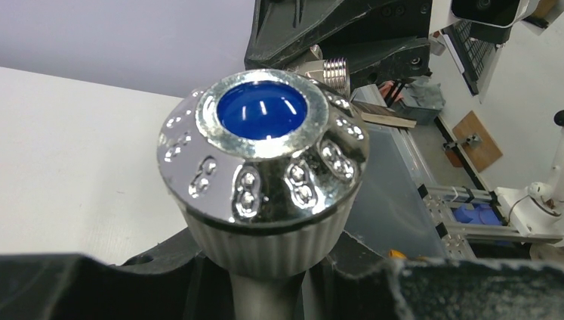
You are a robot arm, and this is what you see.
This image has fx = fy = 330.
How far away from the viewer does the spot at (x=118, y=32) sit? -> Estimated at 732 millimetres.
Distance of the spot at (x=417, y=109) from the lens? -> Roughly 2690 millimetres from the viewpoint.
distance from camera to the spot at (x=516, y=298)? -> It's roughly 31 millimetres from the lens.
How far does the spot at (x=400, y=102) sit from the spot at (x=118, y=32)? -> approx 2310 millimetres
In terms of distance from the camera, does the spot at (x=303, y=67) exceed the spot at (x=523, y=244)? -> nope
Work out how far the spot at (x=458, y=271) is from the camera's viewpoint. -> That's 33 millimetres.
